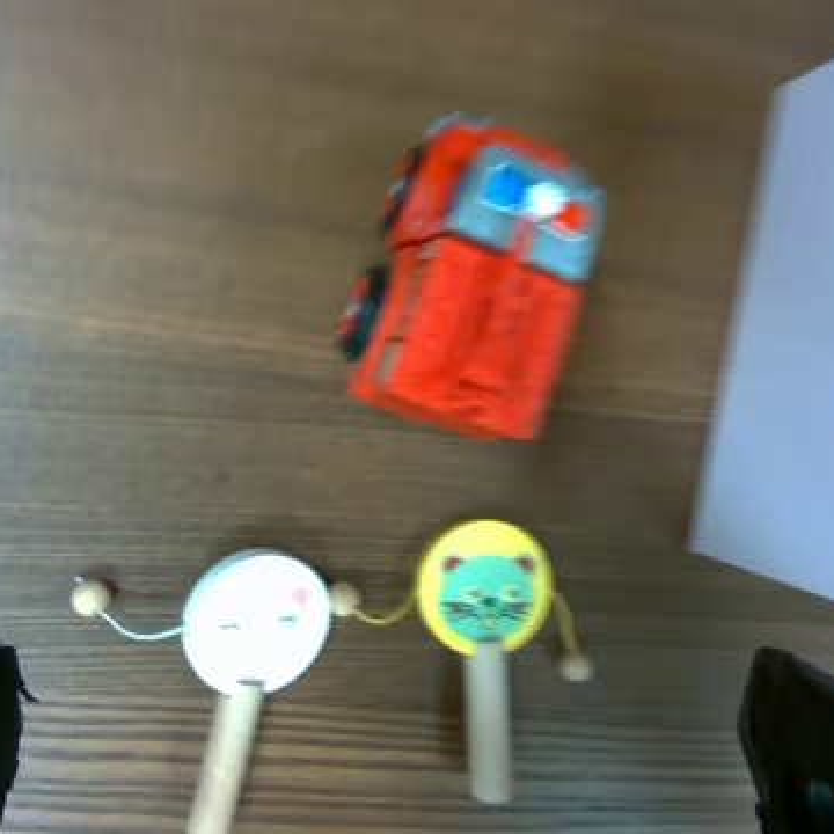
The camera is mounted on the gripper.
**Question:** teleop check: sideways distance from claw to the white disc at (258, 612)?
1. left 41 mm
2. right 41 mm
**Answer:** 1. left 41 mm

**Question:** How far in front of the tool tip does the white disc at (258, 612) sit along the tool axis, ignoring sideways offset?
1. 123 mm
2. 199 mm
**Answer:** 1. 123 mm

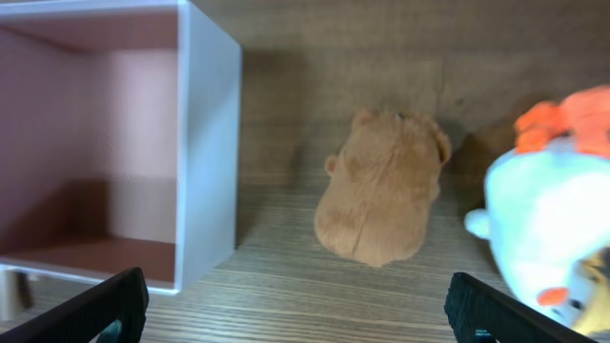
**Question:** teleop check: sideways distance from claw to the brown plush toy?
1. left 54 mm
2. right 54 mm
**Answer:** 2. right 54 mm

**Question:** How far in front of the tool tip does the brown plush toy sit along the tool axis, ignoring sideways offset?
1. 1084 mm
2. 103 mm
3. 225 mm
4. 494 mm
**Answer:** 2. 103 mm

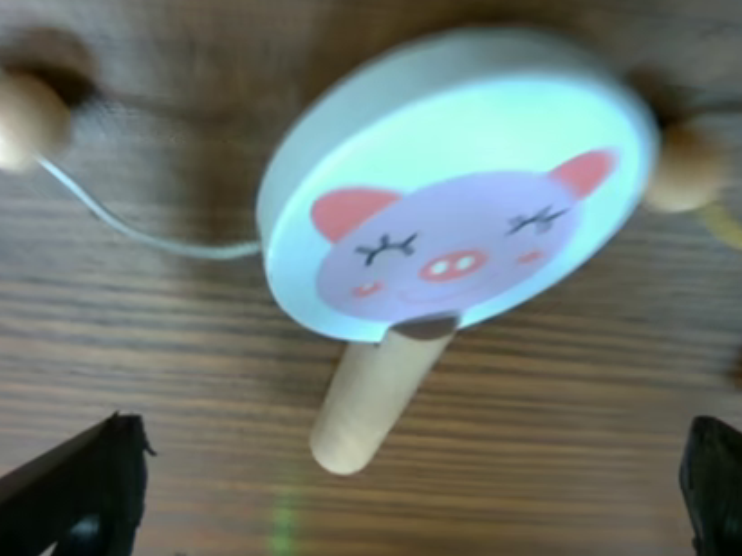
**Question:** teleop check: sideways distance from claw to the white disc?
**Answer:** right 5 mm

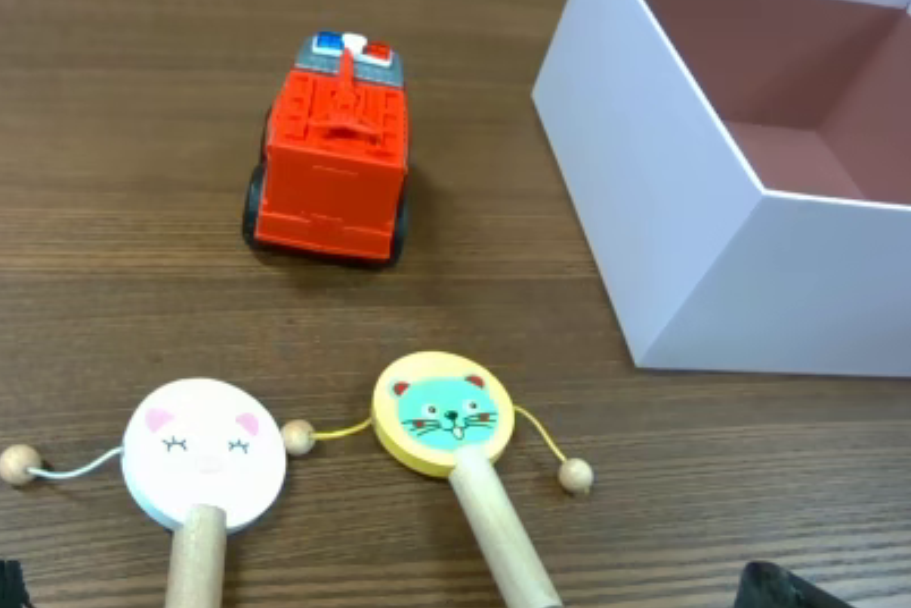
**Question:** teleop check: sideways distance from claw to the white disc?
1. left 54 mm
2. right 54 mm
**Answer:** 1. left 54 mm

